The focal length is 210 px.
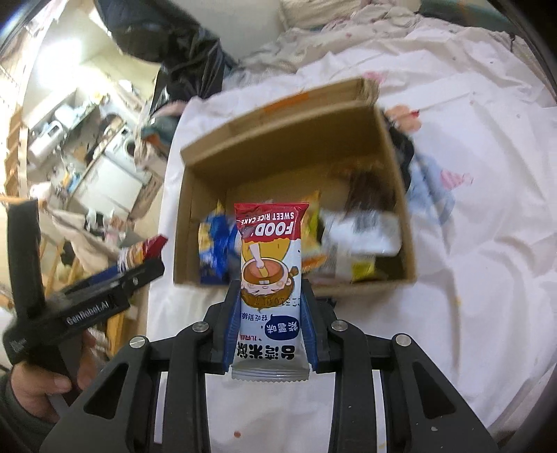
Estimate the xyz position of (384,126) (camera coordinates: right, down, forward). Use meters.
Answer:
(0.111, -0.102, 0.168)

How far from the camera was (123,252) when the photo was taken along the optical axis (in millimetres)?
196

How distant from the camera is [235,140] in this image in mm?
257

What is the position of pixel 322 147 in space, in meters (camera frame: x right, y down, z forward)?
(0.069, -0.111, 0.263)

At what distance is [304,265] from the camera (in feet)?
0.717

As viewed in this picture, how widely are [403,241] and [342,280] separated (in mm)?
78

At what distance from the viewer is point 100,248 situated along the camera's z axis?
1156 millimetres

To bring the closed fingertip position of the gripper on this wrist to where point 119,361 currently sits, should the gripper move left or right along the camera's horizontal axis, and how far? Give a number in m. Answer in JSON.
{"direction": "left", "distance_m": 0.053}

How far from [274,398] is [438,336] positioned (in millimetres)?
204

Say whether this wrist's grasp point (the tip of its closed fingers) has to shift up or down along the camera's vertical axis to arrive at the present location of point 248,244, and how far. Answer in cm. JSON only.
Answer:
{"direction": "up", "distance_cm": 3.0}

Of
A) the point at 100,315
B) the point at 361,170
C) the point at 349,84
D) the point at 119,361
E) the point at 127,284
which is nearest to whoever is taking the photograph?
the point at 119,361

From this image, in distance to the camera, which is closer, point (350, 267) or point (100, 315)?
point (100, 315)

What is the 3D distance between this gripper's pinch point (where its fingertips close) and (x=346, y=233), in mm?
113

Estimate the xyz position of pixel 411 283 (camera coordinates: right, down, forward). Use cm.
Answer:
(11.1, 4.0, 13.7)

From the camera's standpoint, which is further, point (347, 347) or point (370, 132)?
point (370, 132)

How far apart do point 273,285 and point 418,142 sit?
1.108ft

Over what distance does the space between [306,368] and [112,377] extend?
0.290 feet

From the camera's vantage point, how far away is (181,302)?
0.367 metres

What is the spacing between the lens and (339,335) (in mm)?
71

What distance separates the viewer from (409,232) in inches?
5.68

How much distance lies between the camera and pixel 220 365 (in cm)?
6.2

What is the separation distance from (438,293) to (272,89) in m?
0.767

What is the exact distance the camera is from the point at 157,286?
43.7 centimetres

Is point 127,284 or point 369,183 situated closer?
point 127,284

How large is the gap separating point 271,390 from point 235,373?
17.3 cm

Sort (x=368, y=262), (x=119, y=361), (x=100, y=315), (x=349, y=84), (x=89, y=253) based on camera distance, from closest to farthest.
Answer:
(x=119, y=361)
(x=100, y=315)
(x=368, y=262)
(x=349, y=84)
(x=89, y=253)

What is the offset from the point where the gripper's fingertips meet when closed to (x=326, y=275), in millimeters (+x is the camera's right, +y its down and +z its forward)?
(61, 11, 95)
